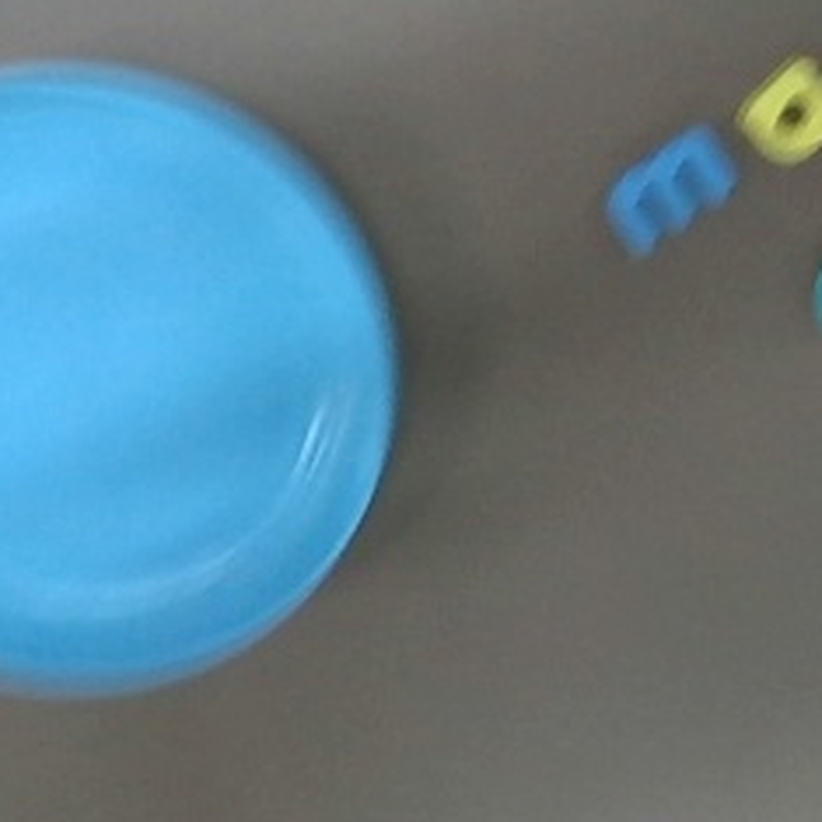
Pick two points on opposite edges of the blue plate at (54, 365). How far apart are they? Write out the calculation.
Physical span: about 20.2 cm
Edges: (57, 64), (57, 690)
Span in the image = 690 - 64 = 626 px
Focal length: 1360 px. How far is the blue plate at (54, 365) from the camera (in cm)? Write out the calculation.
Distance from the camera = focal length * physical span / span in the image = 1360 * 20.2 / 626 = 43.9 cm
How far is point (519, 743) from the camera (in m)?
0.490
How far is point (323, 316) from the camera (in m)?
0.420
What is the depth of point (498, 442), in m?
0.452
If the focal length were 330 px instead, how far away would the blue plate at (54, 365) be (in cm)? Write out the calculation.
Distance from the camera = focal length * physical span / span in the image = 330 * 20.2 / 626 = 10.6 cm
